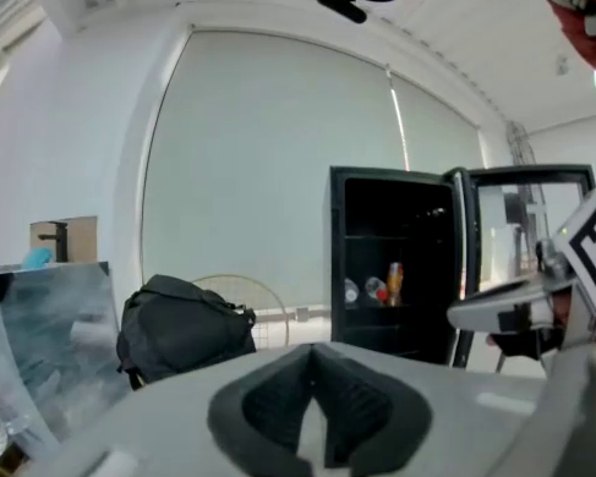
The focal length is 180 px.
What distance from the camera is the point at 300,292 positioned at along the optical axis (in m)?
1.03

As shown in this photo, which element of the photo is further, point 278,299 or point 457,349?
point 278,299

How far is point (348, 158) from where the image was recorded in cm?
119.6

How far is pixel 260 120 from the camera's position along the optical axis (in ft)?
3.51

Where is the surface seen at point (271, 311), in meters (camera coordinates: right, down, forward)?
(-0.154, 0.411, 0.983)

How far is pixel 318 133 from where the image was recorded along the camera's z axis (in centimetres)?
116.1

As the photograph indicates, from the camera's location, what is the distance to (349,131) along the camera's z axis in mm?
1228

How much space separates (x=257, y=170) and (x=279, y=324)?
0.90 metres

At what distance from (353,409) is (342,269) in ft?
1.25

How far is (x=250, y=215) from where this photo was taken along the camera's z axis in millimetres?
1003

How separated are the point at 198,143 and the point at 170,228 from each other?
0.52 meters

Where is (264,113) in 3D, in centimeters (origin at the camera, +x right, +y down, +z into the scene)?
(-22.0, -82.7, 108.4)

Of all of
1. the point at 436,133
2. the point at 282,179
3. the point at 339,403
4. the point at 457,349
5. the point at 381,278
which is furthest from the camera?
the point at 436,133

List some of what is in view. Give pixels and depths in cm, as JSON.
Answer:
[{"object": "black bag", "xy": [186, 325], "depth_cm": 44.3}]

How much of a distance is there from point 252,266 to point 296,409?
942mm

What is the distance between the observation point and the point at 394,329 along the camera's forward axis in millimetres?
689

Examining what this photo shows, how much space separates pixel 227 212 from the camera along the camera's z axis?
0.97 m

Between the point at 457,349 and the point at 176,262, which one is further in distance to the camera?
the point at 176,262
